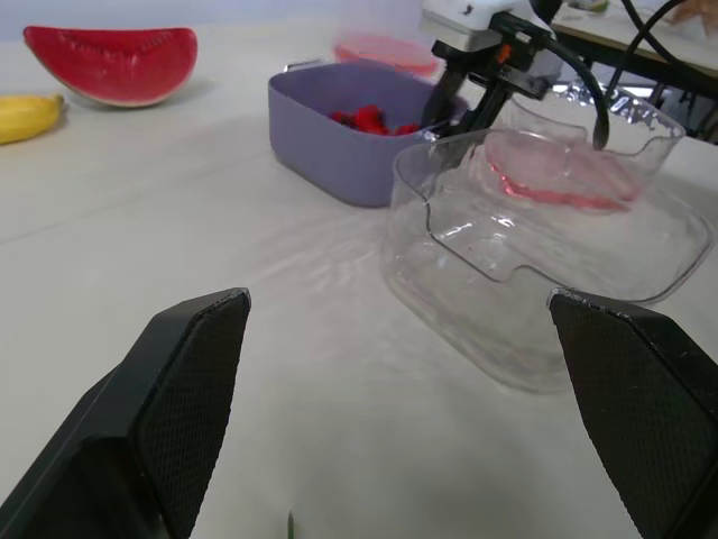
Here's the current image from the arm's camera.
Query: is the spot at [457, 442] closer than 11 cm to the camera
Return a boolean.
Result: False
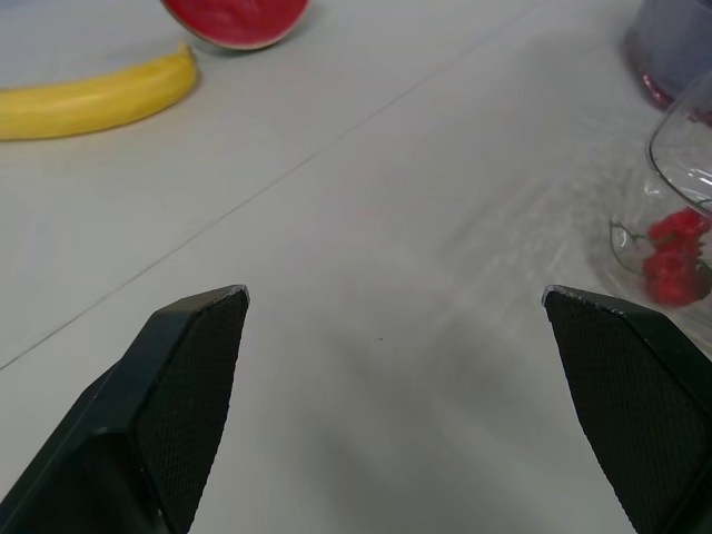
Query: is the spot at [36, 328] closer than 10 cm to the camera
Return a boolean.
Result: False
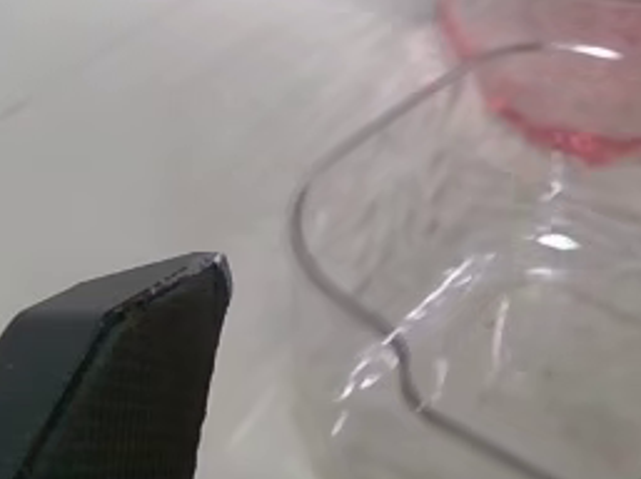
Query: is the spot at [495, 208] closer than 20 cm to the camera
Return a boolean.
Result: False
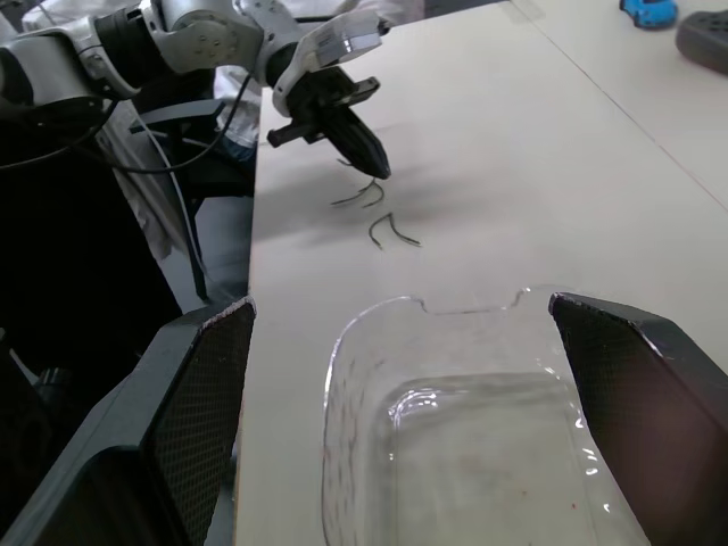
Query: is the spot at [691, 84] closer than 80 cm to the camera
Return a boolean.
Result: True
